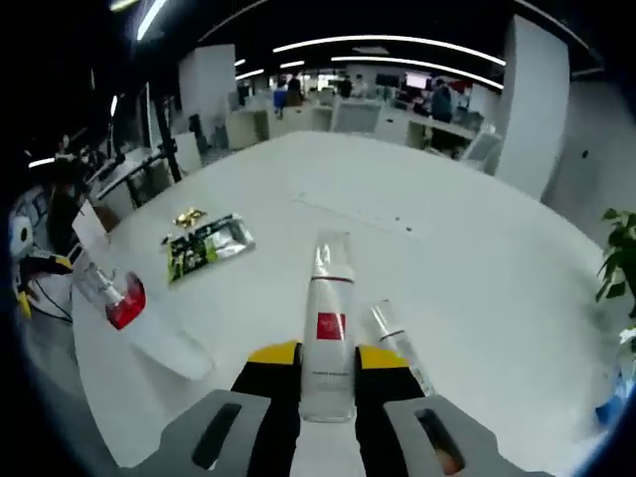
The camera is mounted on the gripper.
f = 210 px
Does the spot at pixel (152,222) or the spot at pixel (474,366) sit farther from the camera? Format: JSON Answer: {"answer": "spot at pixel (152,222)"}
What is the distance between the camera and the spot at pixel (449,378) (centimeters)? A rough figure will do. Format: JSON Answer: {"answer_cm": 16}
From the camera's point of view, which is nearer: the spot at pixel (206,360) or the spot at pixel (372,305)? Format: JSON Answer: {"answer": "spot at pixel (206,360)"}
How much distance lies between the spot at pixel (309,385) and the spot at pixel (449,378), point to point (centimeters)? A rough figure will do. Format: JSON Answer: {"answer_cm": 17}
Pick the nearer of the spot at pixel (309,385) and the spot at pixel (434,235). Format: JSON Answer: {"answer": "spot at pixel (309,385)"}
